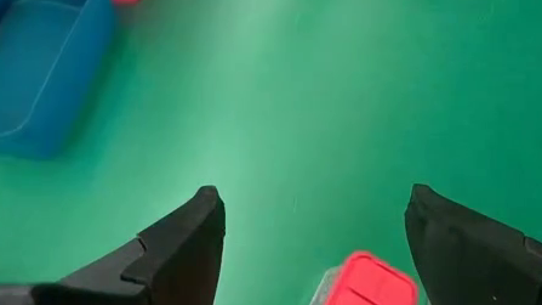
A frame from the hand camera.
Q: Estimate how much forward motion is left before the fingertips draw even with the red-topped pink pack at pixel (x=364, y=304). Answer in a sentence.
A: The forward distance from the fingertips along the gripper's pointing direction to the red-topped pink pack at pixel (x=364, y=304) is 8.8 cm.
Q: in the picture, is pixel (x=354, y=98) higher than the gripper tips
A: Yes.
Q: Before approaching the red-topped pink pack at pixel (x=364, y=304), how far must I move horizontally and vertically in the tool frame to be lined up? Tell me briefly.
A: Move 4.1 cm to the right and 11.6 cm down.
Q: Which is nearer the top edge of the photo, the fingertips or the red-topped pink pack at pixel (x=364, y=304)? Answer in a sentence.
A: The fingertips are closer to the top edge than the red-topped pink pack at pixel (x=364, y=304).
